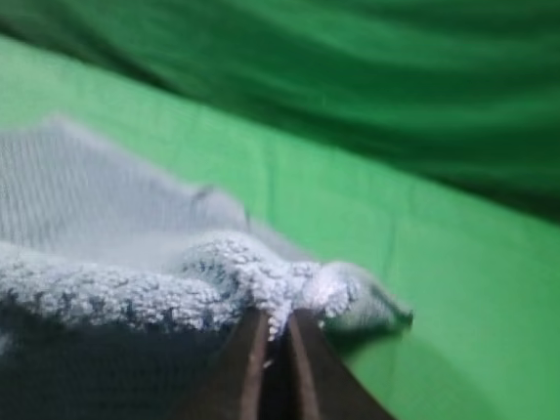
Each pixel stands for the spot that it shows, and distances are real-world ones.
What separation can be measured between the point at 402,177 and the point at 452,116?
7.0 centimetres

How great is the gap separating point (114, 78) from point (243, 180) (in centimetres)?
17.9

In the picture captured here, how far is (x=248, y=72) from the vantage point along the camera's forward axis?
594 mm

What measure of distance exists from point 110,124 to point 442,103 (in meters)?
0.31

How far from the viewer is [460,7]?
0.46m

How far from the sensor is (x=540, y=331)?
1.616 ft

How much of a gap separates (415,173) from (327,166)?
0.09 meters

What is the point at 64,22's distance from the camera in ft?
2.07

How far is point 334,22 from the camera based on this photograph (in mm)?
511

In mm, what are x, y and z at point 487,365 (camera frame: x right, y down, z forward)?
(163, 123, 472)

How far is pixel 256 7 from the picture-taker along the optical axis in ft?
1.74

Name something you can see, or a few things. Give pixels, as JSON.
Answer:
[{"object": "towel", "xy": [110, 265]}]

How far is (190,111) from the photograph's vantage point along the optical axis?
0.59m

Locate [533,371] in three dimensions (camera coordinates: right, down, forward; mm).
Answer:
(200, 128, 473)

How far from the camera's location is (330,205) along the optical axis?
1.783ft
